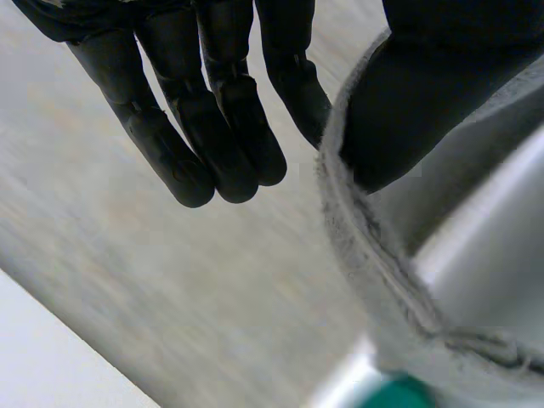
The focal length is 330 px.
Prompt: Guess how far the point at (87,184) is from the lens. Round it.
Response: The camera is 20 in from the point at (87,184).

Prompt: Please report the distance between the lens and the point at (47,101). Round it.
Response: Approximately 20 in.

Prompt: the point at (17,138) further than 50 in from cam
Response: No.

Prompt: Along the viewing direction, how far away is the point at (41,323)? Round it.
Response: 19 in.

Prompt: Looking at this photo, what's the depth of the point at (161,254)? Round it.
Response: I'd estimate 20 in.

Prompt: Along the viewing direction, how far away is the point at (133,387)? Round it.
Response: Depth: 19 in.

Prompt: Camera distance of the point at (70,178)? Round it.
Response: 20 in from the camera.

